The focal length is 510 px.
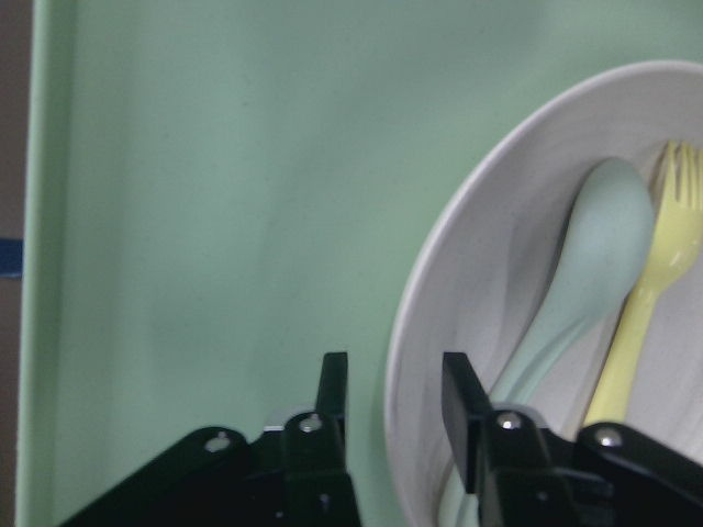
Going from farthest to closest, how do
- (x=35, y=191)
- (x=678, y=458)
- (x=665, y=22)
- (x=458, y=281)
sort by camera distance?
(x=665, y=22)
(x=458, y=281)
(x=35, y=191)
(x=678, y=458)

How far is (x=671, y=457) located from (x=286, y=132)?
11.8 cm

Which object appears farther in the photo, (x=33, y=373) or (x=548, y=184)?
(x=548, y=184)

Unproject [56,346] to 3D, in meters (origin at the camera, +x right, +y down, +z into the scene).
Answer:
(-0.078, 0.022, 0.131)

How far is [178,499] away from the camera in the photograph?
9.0cm

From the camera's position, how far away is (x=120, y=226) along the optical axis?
0.434ft

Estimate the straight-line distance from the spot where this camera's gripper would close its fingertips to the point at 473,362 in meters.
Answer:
0.028

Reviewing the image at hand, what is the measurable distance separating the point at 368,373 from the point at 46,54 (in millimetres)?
118

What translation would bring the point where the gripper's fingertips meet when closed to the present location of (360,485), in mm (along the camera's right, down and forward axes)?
(-11, 33, 4)

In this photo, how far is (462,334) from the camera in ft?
0.534

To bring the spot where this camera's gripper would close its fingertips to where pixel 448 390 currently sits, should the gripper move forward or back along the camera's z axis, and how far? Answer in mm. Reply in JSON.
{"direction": "back", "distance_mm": 18}

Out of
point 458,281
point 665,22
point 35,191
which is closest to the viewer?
point 35,191

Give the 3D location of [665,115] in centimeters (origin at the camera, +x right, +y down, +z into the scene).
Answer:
(10.0, -4.8, 16.9)

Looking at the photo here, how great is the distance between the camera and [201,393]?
0.485 feet

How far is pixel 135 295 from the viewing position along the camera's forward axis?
0.136 meters

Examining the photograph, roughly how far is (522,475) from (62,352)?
0.376 feet

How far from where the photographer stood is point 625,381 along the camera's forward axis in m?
0.188

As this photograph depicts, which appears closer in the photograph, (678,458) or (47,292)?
(678,458)

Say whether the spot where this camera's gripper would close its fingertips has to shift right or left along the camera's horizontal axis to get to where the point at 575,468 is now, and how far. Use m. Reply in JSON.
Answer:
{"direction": "right", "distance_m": 0.032}

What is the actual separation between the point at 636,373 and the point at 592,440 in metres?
0.115

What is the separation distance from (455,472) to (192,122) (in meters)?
0.132

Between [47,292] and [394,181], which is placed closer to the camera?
[47,292]

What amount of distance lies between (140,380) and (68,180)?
0.183 feet

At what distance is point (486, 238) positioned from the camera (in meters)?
0.157

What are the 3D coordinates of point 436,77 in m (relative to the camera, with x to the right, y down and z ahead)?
(0.023, -0.056, 0.157)

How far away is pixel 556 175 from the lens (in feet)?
0.535

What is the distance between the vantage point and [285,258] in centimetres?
15.0
